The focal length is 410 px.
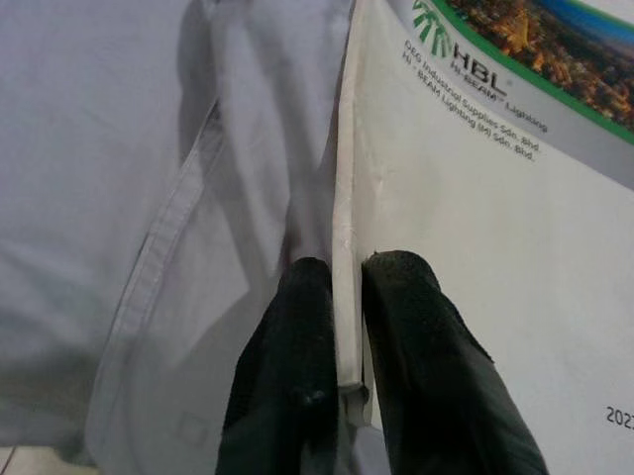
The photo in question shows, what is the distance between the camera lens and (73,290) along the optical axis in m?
0.145

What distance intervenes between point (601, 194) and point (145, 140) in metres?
0.173

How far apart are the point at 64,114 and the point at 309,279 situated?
0.125m

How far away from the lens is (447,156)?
0.445 feet

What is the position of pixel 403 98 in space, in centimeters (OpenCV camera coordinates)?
(2.8, -4.7, 13.3)

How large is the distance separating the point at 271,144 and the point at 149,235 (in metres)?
0.057

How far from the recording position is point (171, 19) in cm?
15.9

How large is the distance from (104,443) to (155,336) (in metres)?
0.041

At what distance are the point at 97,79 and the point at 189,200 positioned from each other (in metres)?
0.061

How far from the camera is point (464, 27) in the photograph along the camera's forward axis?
155mm

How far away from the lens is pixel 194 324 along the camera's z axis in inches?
5.08

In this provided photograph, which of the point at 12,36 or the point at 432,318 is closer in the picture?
the point at 432,318

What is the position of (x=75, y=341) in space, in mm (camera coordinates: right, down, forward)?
(-89, 37, 143)

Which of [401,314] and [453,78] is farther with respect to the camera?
[453,78]

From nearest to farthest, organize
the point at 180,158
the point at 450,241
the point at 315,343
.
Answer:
the point at 315,343 < the point at 450,241 < the point at 180,158

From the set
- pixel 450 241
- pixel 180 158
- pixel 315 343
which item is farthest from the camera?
pixel 180 158

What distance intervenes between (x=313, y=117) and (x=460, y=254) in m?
0.060

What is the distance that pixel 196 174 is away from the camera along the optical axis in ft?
0.468

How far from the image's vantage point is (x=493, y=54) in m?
0.158

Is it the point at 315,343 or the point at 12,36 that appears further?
the point at 12,36

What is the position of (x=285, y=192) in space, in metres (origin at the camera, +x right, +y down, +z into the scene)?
(-0.011, -0.014, 0.120)

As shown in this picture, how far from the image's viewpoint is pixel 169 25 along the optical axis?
0.158 m

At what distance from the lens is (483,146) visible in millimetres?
143
